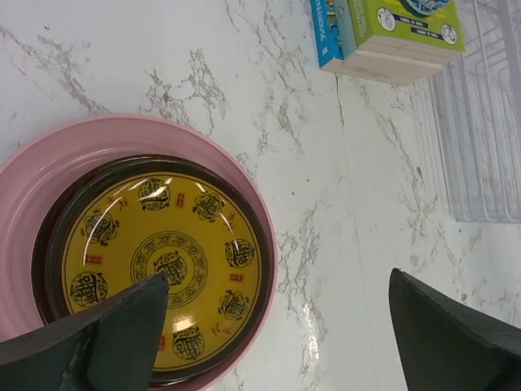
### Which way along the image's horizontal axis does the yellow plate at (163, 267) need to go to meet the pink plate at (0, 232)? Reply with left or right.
Left

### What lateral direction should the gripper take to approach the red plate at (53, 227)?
Left

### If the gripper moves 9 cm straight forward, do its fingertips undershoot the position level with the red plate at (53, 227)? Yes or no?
No

